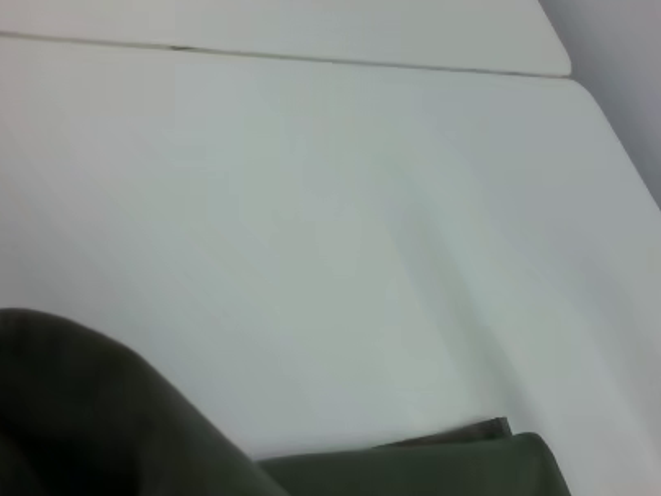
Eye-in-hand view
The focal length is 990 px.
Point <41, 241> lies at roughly 0.405 m from the camera.
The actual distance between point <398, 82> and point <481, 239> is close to 0.120 m.
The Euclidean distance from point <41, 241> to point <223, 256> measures 0.096 m.
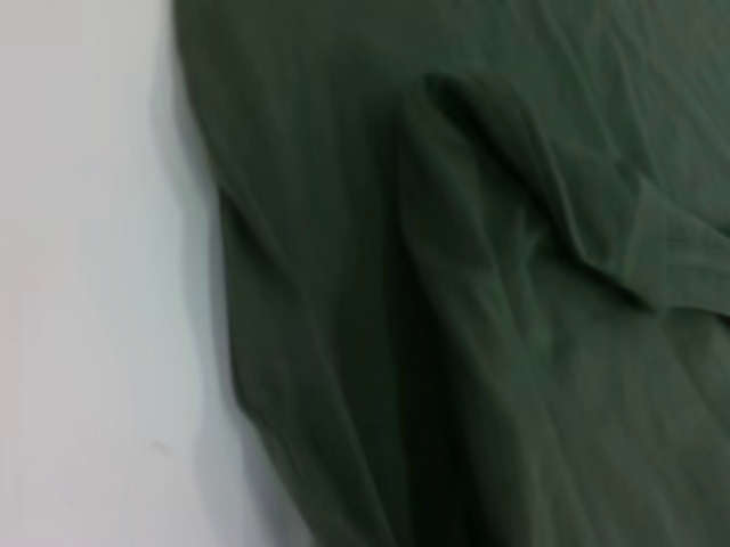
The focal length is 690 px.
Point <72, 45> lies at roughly 0.202 m from the camera.
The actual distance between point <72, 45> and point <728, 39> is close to 0.489 m.
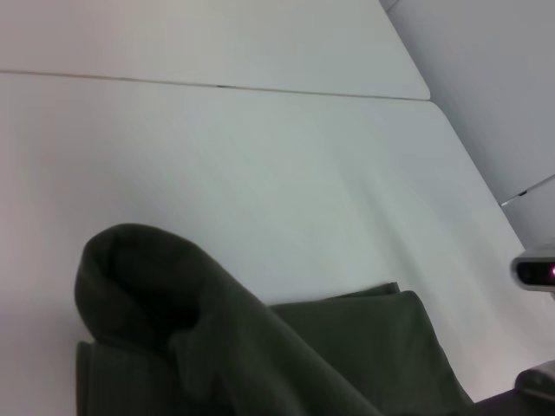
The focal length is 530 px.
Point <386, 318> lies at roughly 0.484 m from the camera.
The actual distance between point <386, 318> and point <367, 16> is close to 0.550 m.
